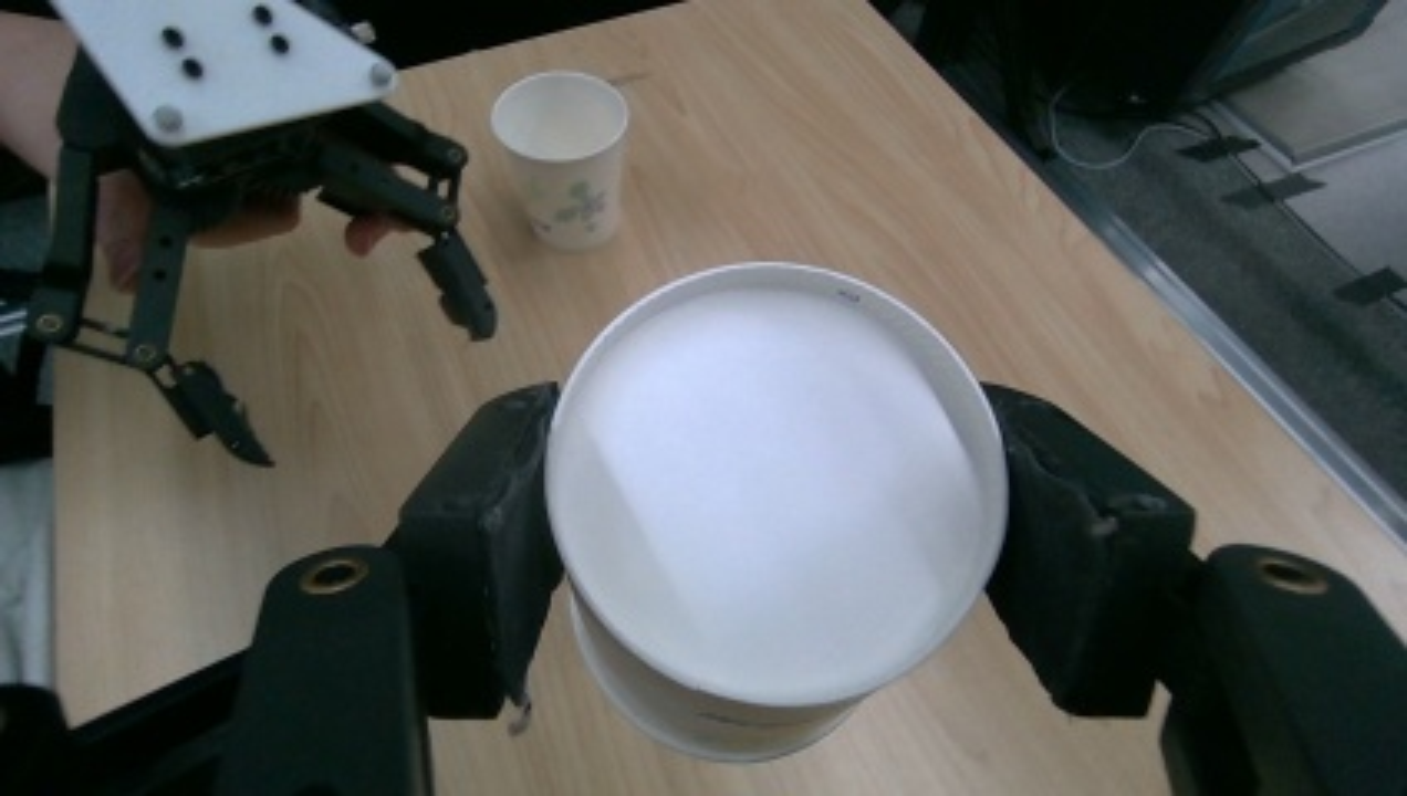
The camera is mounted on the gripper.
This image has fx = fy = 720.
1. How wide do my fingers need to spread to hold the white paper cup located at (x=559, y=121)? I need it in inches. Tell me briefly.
Maybe 2.2 inches.
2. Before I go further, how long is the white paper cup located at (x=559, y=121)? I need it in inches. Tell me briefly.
Estimated 3.8 inches.
